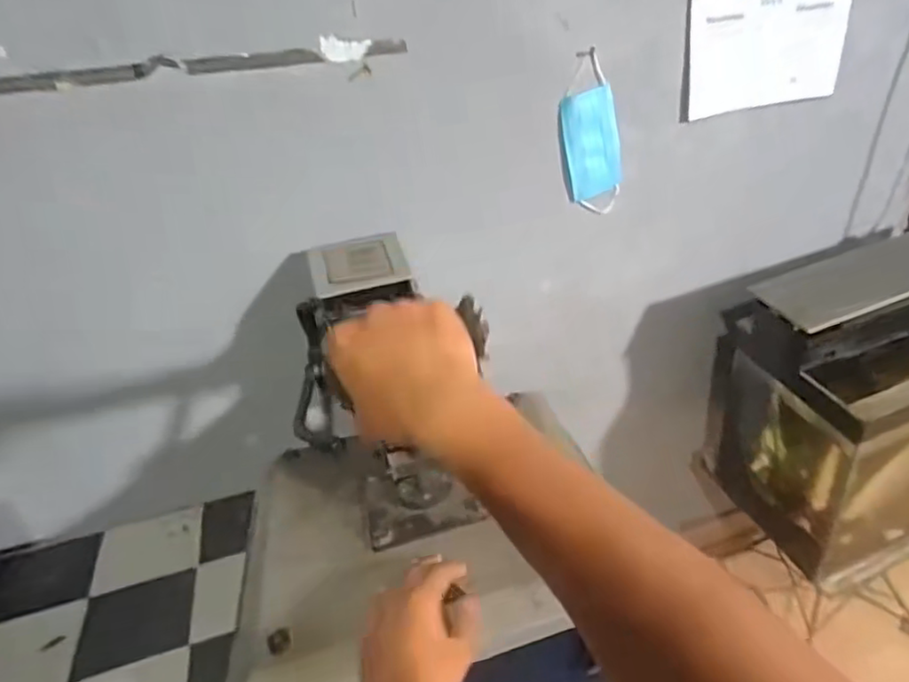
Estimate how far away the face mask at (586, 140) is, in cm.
100.8
